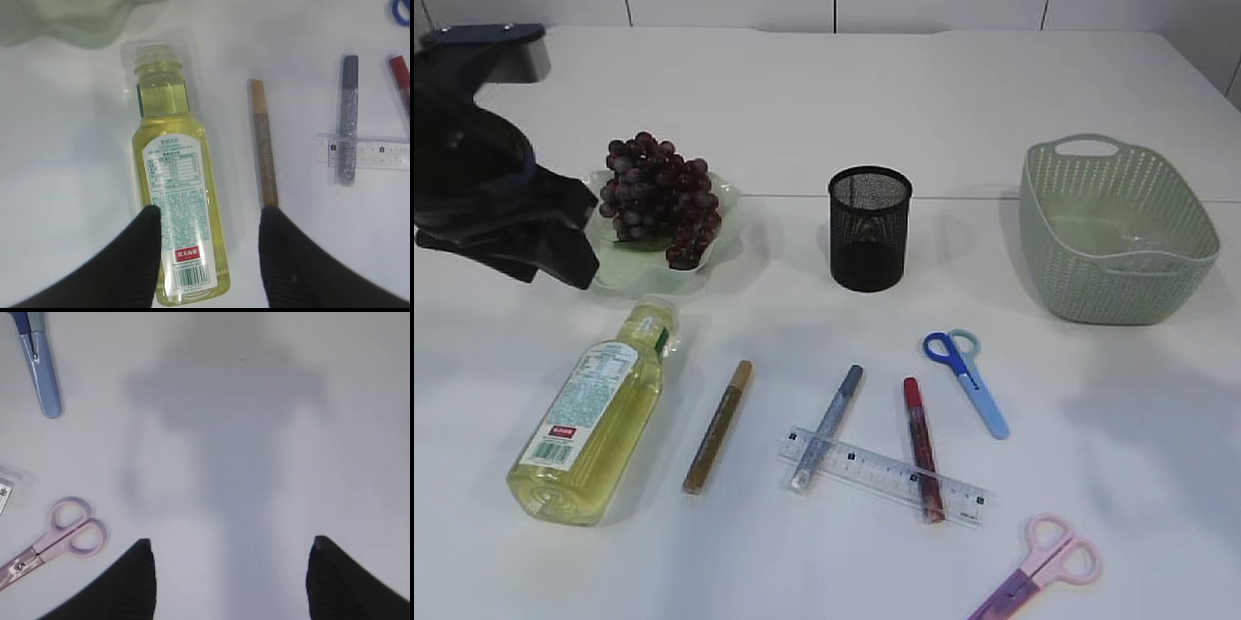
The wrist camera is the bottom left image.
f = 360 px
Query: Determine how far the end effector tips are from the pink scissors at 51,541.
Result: Approximately 24.0 centimeters.
